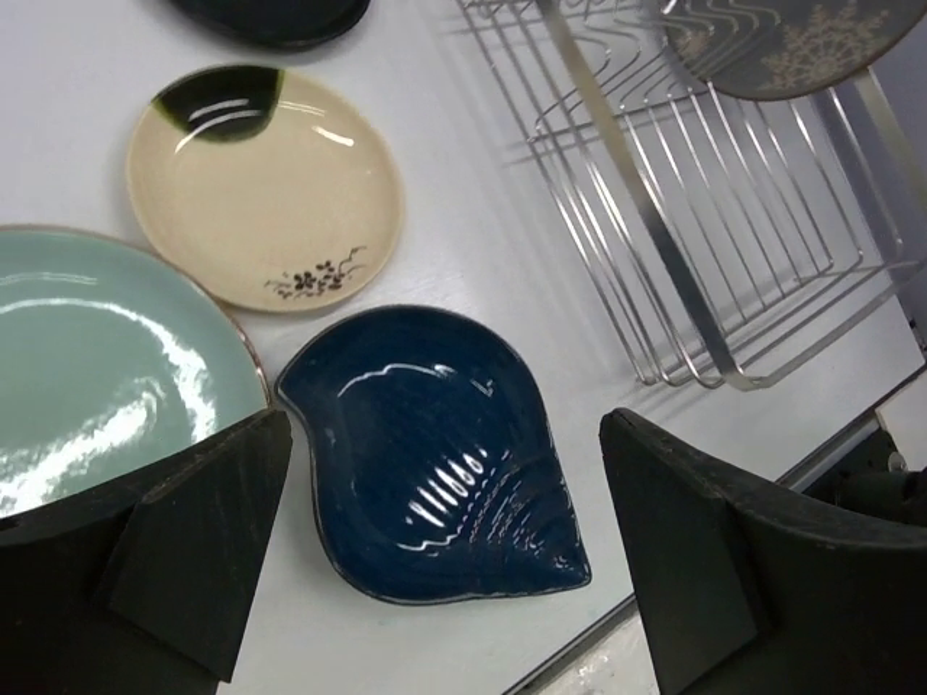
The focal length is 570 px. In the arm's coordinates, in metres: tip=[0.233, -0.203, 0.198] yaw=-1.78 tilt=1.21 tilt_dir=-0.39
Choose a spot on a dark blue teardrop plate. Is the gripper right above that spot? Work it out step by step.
Dark blue teardrop plate: at (439, 488)
Going straight down, the gripper lands at: (323, 466)
Gap right in the image ~ 0.067 m
Gap up in the image ~ -0.010 m
Image right, in the arm's axes = (cos(yaw), sin(yaw)) = (cos(-1.78), sin(-1.78)) = (-0.208, -0.978)
Image up, in the arm's axes = (-sin(yaw), cos(yaw)) = (0.978, -0.208)
Move = gap right * image right + gap up * image up = 0.067 * (-0.208, -0.978) + (-0.010) * (0.978, -0.208) = (-0.024, -0.063) m
Target = tip + move = (0.233, -0.203) + (-0.024, -0.063) = (0.209, -0.266) m
Distance to move = sqrt((-0.024)**2 + (-0.063)**2) = 0.067 m
Lined up (within 0.02 m)? 0.067 >= 0.02, so no
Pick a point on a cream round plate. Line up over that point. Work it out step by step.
Cream round plate: at (265, 188)
Going straight down, the gripper lands at: (323, 466)
Gap right in the image ~ -0.040 m
Gap up in the image ~ 0.161 m
Image right, in the arm's axes = (cos(yaw), sin(yaw)) = (cos(-1.78), sin(-1.78)) = (-0.208, -0.978)
Image up, in the arm's axes = (-sin(yaw), cos(yaw)) = (0.978, -0.208)
Move = gap right * image right + gap up * image up = -0.040 * (-0.208, -0.978) + 0.161 * (0.978, -0.208) = (0.166, 0.006) m
Target = tip + move = (0.233, -0.203) + (0.166, 0.006) = (0.399, -0.197) m
Distance to move = sqrt(0.166**2 + 0.006**2) = 0.166 m
Already lined up (within 0.02 m)? 0.166 >= 0.02, so no
